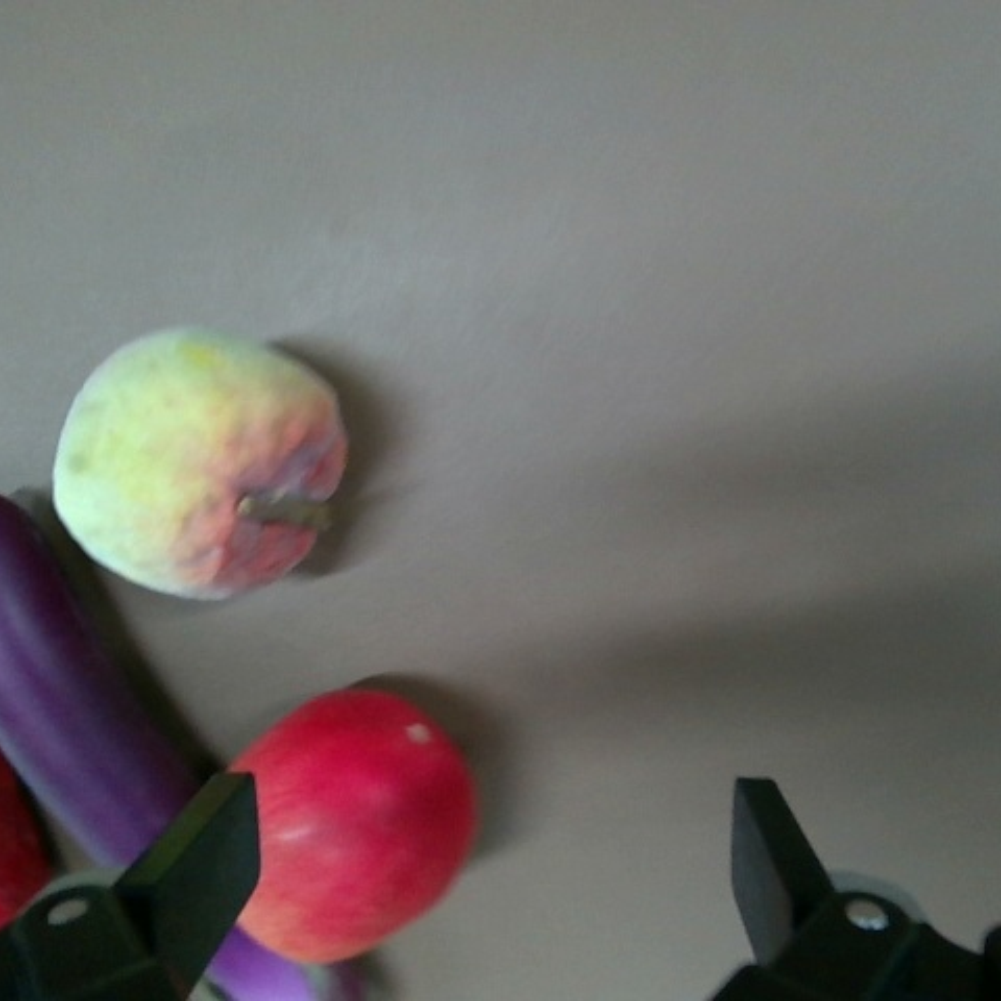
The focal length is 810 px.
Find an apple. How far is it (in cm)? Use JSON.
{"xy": [355, 822], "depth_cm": 22.2}
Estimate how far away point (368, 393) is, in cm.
26.8
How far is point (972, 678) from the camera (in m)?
0.26
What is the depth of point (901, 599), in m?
0.26
